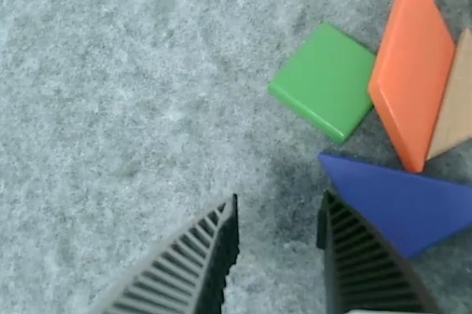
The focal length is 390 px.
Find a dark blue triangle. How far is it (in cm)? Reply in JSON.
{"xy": [418, 210], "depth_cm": 12.1}
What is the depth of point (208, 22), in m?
0.159
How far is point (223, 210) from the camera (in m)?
0.120
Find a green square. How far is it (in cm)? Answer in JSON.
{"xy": [322, 82], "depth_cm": 13.3}
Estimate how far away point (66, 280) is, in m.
0.158
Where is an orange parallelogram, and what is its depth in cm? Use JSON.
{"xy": [415, 54], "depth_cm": 12.3}
